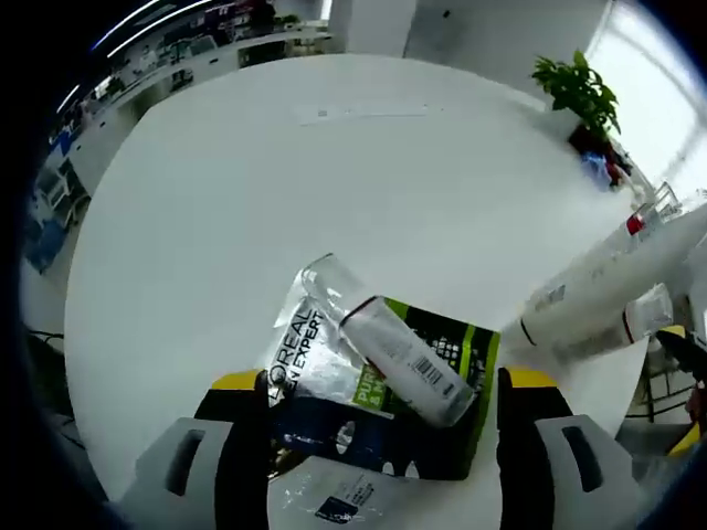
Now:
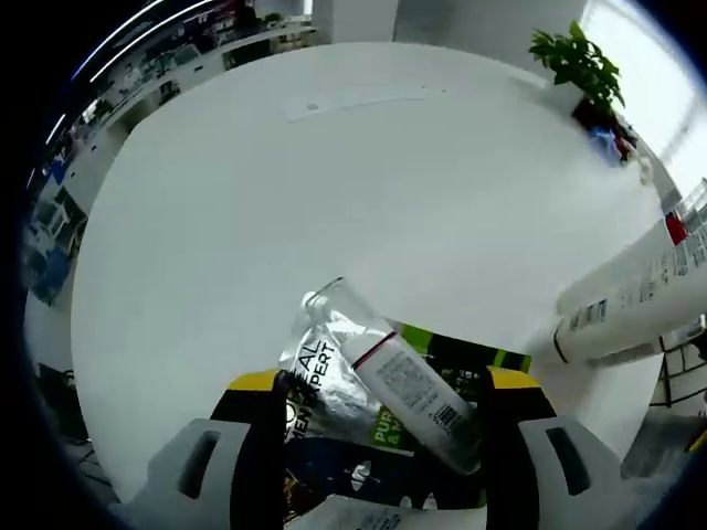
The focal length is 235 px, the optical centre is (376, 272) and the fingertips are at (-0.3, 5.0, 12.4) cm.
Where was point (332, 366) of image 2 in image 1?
[321, 331]
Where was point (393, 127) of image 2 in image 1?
[395, 139]
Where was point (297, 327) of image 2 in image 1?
[292, 298]
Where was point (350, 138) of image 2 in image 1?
[355, 145]
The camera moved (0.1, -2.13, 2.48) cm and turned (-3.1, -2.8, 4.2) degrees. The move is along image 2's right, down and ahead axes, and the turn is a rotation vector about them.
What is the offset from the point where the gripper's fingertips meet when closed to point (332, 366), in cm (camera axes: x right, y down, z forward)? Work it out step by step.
In image 1: (321, 331)
Lens distortion: too large to triangulate
Depth ~ 12.4 cm
Right of the camera ~ -2.5 cm
Down from the camera ~ 5.4 cm
Offset = (right, down, depth) - fingertips = (-2.5, 5.4, 12.4) - (-0.3, 5.0, 12.4) = (-2.2, 0.4, 0.0) cm
Between the fingers? maybe
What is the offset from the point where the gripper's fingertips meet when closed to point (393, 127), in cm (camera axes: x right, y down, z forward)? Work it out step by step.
In image 1: (395, 139)
Lens distortion: too large to triangulate
Depth ~ 22.9 cm
Right of the camera ~ 2.0 cm
Down from the camera ~ -16.4 cm
Offset = (right, down, depth) - fingertips = (2.0, -16.4, 22.9) - (-0.3, 5.0, 12.4) = (2.3, -21.4, 10.5) cm
Between the fingers? no
